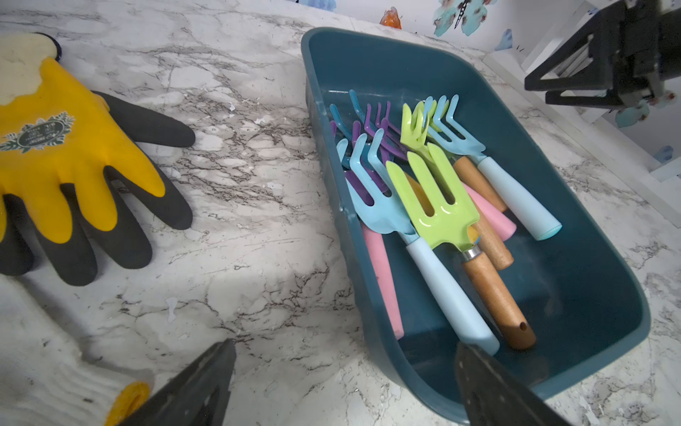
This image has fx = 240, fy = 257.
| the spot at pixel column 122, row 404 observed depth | 12.7 cm |
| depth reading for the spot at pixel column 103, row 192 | 16.6 cm |
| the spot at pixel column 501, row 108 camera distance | 29.8 cm |
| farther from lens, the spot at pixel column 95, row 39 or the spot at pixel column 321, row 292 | the spot at pixel column 95, row 39 |
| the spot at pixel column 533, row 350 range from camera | 18.4 cm |
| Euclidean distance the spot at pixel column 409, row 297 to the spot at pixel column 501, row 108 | 25.3 cm |
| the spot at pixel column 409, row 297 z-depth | 21.3 cm |
